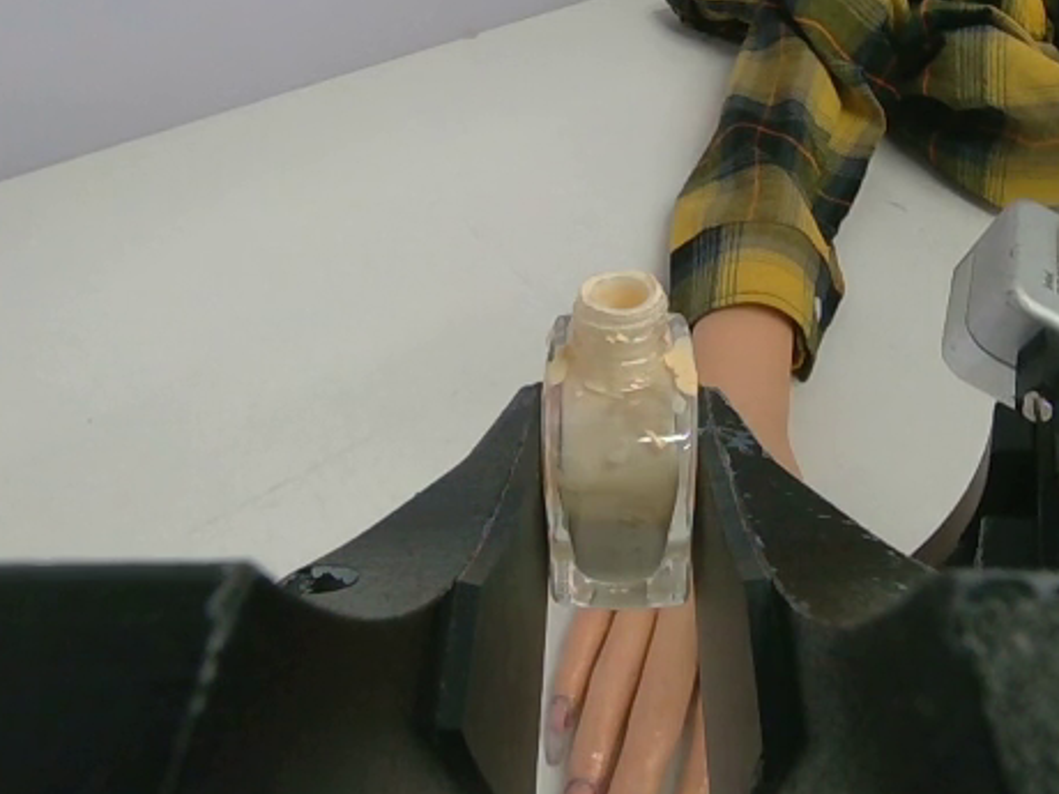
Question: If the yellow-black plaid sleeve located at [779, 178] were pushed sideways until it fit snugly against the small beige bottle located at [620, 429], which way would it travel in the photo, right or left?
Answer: left

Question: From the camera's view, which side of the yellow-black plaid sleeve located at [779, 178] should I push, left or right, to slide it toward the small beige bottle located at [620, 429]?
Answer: right

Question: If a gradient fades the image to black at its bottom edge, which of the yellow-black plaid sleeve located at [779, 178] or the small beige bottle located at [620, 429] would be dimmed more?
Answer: the small beige bottle

